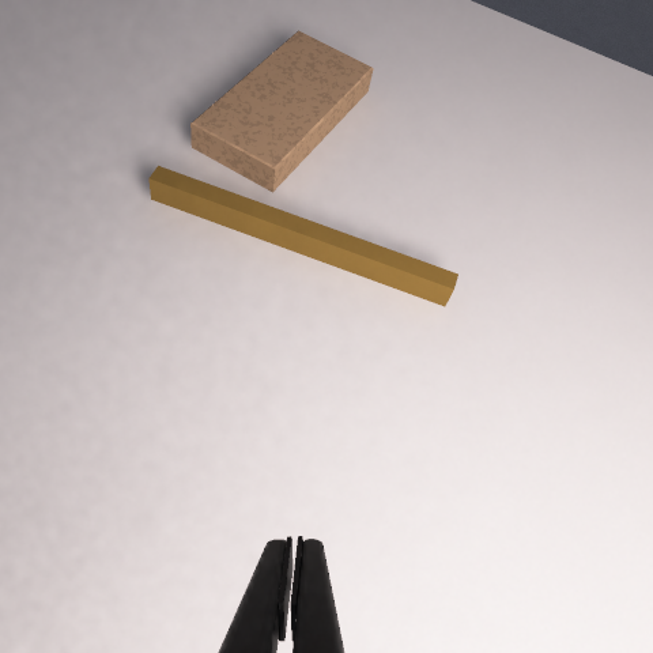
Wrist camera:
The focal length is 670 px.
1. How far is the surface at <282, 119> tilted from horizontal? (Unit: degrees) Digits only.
0
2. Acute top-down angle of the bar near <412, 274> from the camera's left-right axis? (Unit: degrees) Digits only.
19
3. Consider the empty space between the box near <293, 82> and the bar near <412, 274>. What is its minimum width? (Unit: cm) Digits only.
2.0
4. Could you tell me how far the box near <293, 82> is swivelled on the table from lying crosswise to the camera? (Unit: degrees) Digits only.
59
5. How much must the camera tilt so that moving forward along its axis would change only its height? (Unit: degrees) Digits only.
33
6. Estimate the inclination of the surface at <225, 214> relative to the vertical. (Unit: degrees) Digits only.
1
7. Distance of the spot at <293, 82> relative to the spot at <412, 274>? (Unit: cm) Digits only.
12.7
